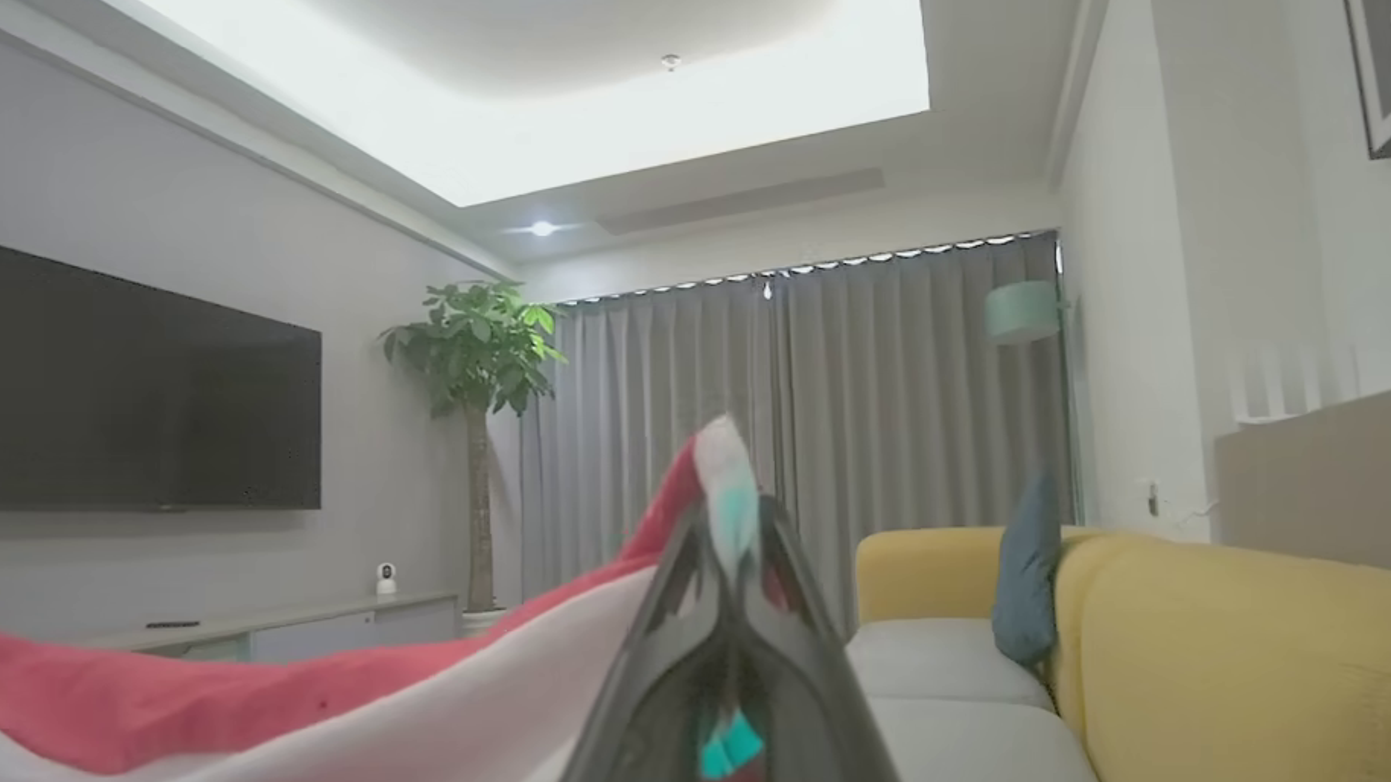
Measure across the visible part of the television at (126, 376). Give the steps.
Actual span ≈ 72.5 cm
Edges: (124, 510), (129, 281)
Apparent span = √((129 - 124)² + (510 - 281)²) = 229 px
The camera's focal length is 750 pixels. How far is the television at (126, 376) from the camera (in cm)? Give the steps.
Depth = focal length × actual span / apparent span = 750 × 72.5 / 229 = 237.4 cm
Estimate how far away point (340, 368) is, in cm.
320.6
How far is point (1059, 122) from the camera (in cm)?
304.3
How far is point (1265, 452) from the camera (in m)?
1.351
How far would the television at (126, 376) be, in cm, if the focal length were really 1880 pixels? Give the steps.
Depth = focal length × actual span / apparent span = 1880 × 72.5 / 229 = 595.2 cm
